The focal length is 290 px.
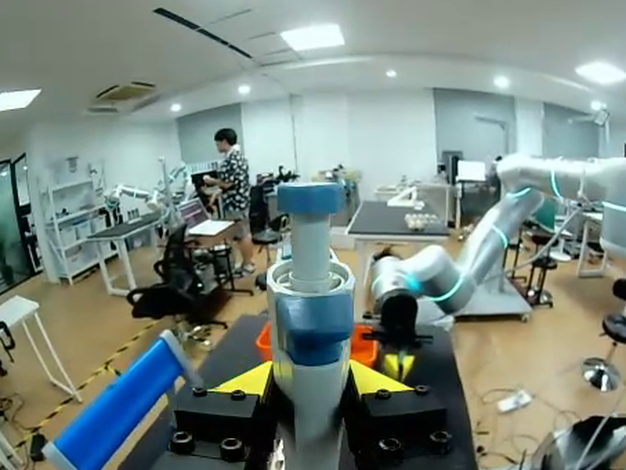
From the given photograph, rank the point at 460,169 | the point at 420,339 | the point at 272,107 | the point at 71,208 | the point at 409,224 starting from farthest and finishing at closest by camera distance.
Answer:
1. the point at 272,107
2. the point at 460,169
3. the point at 71,208
4. the point at 409,224
5. the point at 420,339

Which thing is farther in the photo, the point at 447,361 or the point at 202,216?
the point at 202,216

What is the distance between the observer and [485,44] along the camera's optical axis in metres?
2.438

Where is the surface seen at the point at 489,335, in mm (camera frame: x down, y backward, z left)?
(732, -1831, -1341)

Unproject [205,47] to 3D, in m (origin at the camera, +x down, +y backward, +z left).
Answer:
(-2.048, -2.547, 1.142)

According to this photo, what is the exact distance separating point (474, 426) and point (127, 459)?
1.516 metres

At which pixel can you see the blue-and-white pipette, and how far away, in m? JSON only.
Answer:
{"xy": [311, 310], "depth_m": 0.076}

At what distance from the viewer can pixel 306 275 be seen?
81 mm

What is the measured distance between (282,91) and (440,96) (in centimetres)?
283.9

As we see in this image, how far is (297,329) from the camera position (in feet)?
0.244

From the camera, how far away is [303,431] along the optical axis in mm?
88

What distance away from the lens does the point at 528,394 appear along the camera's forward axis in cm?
119.5

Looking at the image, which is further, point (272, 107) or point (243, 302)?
point (272, 107)

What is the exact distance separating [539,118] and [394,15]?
4.210 meters

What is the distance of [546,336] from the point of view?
1659mm

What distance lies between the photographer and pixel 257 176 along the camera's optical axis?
17.709ft

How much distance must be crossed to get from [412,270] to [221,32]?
2.838 meters

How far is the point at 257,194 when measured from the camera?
14.501ft
